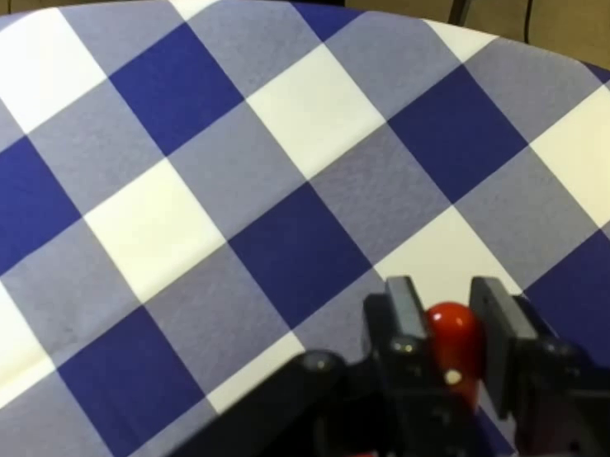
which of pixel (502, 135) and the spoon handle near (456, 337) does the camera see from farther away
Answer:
pixel (502, 135)
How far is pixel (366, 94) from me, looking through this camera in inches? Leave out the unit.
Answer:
9.9
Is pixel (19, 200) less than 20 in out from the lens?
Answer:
Yes.
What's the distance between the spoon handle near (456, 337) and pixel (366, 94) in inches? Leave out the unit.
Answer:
5.1
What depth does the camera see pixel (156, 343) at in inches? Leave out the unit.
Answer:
9.3
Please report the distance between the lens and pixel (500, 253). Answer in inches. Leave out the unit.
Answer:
9.3
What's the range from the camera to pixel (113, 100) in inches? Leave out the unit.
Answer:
10.1
